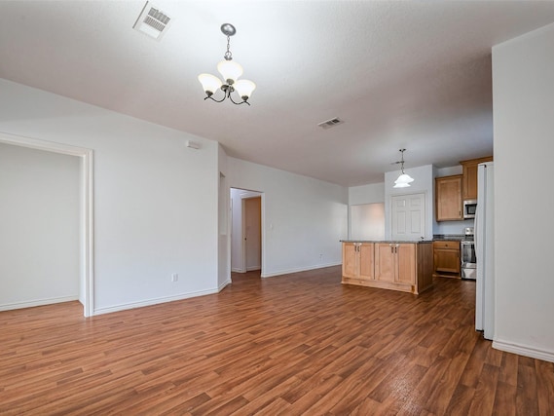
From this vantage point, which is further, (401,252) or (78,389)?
(401,252)

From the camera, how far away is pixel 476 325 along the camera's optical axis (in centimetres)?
275

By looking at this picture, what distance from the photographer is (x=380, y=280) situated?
492 centimetres

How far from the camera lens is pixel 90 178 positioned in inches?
144

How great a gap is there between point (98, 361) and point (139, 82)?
2.88 metres

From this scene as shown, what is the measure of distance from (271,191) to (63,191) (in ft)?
13.7

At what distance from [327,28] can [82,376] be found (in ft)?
11.3

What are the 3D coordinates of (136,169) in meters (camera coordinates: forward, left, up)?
(4.08, 2.14, 0.60)

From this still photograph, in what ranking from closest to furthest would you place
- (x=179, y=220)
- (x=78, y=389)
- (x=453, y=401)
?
(x=453, y=401), (x=78, y=389), (x=179, y=220)

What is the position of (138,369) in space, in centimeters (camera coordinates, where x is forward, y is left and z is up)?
(219, 114, -134)

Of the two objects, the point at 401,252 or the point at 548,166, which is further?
the point at 401,252

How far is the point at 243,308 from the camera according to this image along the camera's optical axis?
386 cm

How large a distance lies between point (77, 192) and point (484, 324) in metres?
6.19

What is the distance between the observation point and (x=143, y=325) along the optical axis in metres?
3.22

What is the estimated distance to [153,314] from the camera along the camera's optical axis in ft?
12.0

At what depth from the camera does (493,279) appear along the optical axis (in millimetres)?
2573

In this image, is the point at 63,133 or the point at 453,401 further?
the point at 63,133

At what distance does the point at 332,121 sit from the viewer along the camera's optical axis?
398 cm

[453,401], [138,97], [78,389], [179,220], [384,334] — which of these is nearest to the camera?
[453,401]

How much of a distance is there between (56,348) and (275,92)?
358 centimetres

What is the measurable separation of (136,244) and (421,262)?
4.83 m

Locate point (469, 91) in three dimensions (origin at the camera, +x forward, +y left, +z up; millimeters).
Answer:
(3037, -2350, 1420)

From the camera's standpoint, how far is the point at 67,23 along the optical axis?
86.5 inches
